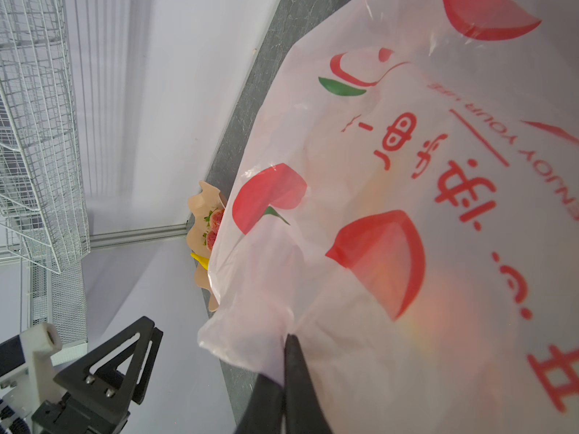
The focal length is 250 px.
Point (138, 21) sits 34.5 cm from the camera.
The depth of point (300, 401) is 6.4 cm.
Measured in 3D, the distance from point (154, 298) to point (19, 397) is 54.7 cm.
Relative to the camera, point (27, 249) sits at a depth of 56.6 cm.
